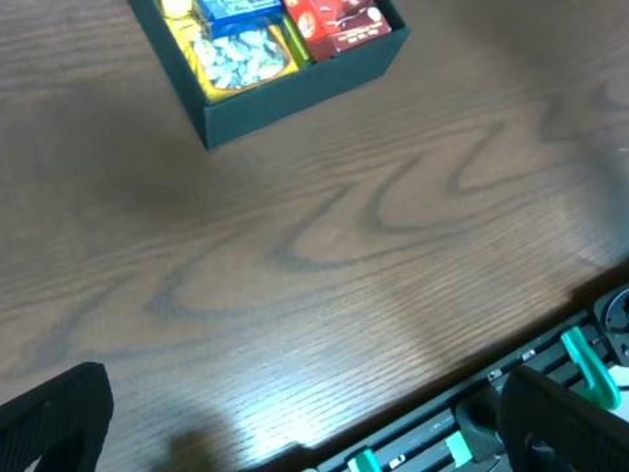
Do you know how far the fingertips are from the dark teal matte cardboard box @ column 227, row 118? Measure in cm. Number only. 30
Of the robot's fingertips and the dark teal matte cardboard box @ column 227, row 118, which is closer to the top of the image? the dark teal matte cardboard box @ column 227, row 118
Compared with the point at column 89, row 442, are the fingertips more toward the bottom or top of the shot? top
